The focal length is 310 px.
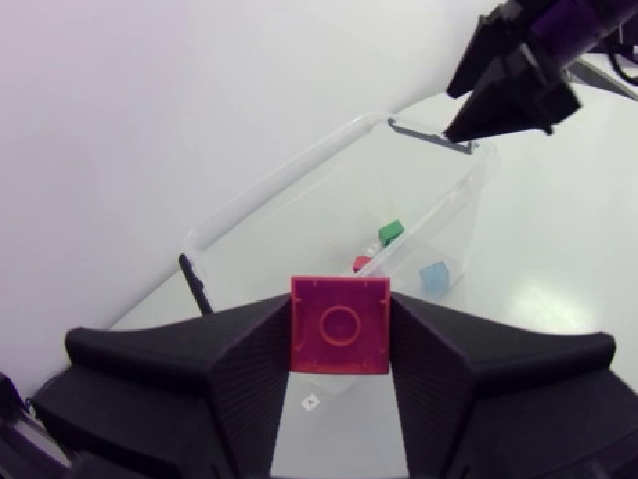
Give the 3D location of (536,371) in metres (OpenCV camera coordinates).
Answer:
(0.032, 0.021, 0.036)

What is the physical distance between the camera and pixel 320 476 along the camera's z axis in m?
0.256

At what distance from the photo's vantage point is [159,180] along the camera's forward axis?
1.590 feet

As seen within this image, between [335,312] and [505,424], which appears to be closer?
[505,424]

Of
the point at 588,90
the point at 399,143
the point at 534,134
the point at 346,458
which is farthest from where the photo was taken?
the point at 588,90

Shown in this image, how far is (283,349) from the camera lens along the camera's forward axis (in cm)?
8.8

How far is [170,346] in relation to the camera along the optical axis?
4.9 centimetres

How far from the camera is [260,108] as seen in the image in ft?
1.771

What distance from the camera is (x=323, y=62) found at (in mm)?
567

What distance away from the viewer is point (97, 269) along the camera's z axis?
0.469 m

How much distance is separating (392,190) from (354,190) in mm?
64

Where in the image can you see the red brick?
[341,323]

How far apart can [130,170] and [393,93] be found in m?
0.625

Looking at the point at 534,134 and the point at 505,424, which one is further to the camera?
the point at 534,134

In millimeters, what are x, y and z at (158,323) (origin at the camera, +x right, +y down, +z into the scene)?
(-281, 149, 485)

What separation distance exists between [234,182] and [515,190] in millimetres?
500

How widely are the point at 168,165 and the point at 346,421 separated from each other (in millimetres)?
467

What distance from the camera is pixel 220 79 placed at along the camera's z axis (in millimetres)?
469
